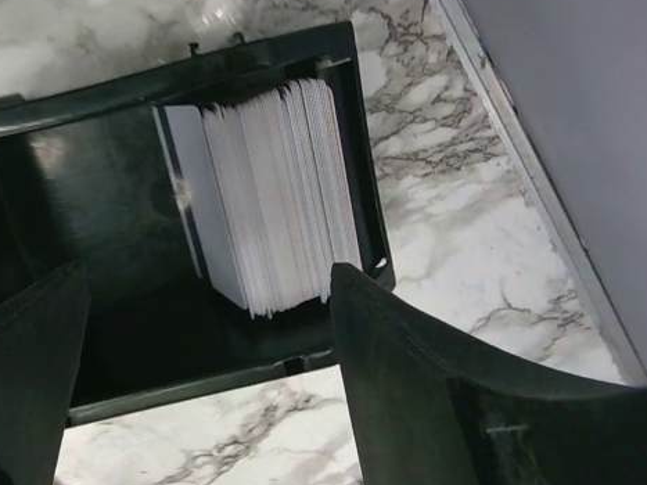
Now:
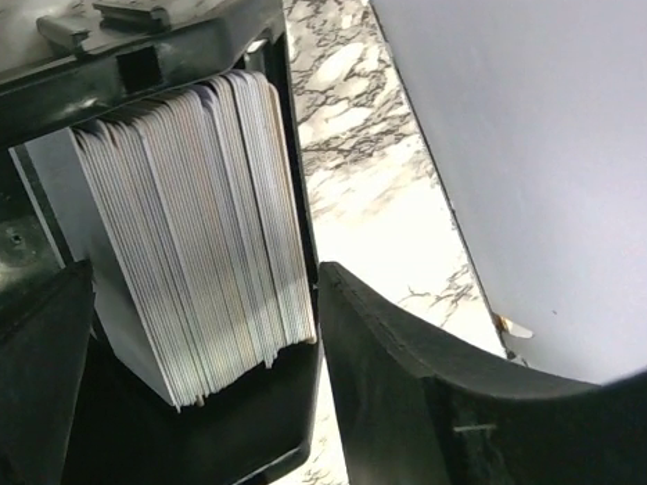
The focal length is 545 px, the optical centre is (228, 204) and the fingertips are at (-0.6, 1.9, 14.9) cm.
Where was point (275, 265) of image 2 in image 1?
[329, 217]
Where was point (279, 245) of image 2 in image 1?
[333, 203]
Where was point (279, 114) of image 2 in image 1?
[333, 108]
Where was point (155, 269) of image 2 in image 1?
[244, 207]
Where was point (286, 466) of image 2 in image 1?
[321, 360]
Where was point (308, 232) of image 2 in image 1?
[376, 212]
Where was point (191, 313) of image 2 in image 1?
[266, 244]
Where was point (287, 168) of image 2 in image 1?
[340, 146]
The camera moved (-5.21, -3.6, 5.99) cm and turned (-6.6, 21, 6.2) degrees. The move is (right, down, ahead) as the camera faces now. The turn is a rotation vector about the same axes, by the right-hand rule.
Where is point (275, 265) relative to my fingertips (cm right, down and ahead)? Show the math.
Match in image 1: (329, 217)
Lens distortion: small
Corrected for the turn = (329, 217) rotated by (6.6, -21, -6.2) degrees = (124, 153)
Parallax in x = 124 - 275 = -151 px
Pixels from centre = 124 - 228 = -104 px
Depth = (focal length * move right - pixels from centre * move ahead) / parallax = (545 * (-5.21) - (-104) * 5.99) / (-151) = (-2839.45 - (-622.96)) / (-151) = -2216.49 / (-151) = 14.7 cm
Right of the camera = (x - centre x) * depth / focal length = (275 - 228) * 14.7 / 545 = 1.3 cm
Down from the camera = (y - centre y) * depth / focal length = (265 - 204) * 14.7 / 545 = 1.6 cm
From the fingertips = (right, down, depth) - fingertips = (1.3, 1.6, 14.7) - (-0.6, 1.9, 14.9) = (1.9, -0.3, -0.2) cm
Would closing now pinch that exact spot? yes
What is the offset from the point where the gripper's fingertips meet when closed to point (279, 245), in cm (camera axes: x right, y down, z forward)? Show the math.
Match in image 1: (333, 203)
Lens distortion: small
Corrected for the turn = (333, 203) rotated by (6.6, -21, -6.2) degrees = (127, 139)
Parallax in x = 127 - 279 = -152 px
Pixels from centre = 127 - 228 = -101 px
Depth = (focal length * move right - pixels from centre * move ahead) / parallax = (545 * (-5.21) - (-101) * 5.99) / (-152) = (-2839.45 - (-604.99)) / (-152) = -2234.46 / (-152) = 14.7 cm
Right of the camera = (x - centre x) * depth / focal length = (279 - 228) * 14.7 / 545 = 1.4 cm
Down from the camera = (y - centre y) * depth / focal length = (245 - 204) * 14.7 / 545 = 1.1 cm
From the fingertips = (right, down, depth) - fingertips = (1.4, 1.1, 14.7) - (-0.6, 1.9, 14.9) = (2.0, -0.8, -0.2) cm
Would closing now pinch that exact spot? yes
